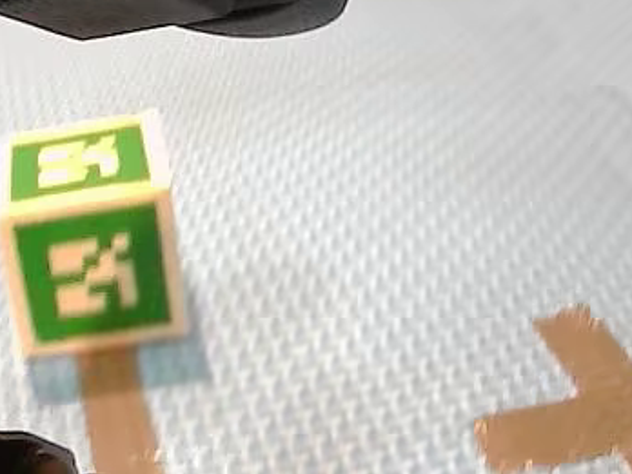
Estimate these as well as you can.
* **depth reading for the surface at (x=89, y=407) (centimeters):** 23
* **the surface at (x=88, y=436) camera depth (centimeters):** 22
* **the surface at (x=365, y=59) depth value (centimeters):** 36
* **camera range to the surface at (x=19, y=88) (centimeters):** 35
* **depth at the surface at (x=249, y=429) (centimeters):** 22
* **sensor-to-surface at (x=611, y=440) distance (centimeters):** 21
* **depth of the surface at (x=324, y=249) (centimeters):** 27
